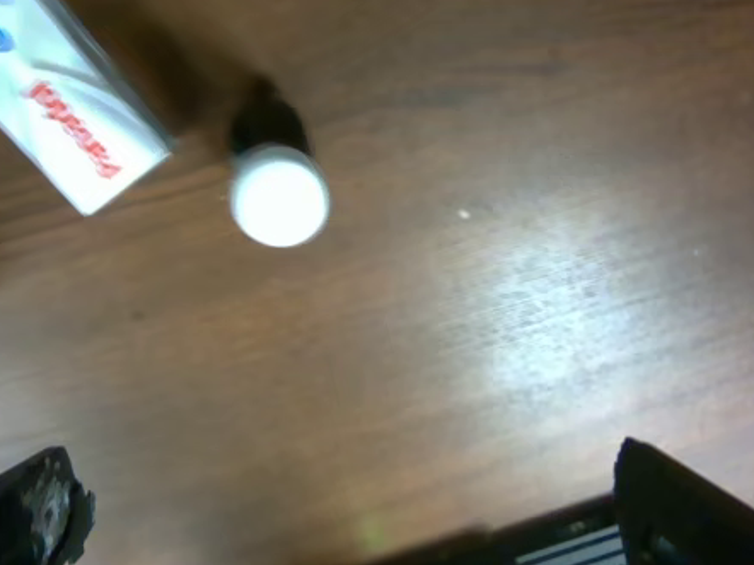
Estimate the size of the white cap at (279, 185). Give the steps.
Actual span: about 3.2 cm
Edges: (279, 145), (279, 246)
Span in the image = 246 - 145 = 101 px
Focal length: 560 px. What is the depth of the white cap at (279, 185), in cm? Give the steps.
Distance = focal length * actual span / span in the image = 560 * 3.2 / 101 = 17.7 cm
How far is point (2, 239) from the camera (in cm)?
28.1
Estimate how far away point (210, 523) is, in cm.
37.3
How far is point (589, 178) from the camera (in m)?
0.30
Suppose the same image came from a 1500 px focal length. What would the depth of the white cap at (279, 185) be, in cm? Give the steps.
Distance = focal length * actual span / span in the image = 1500 * 3.2 / 101 = 47.5 cm
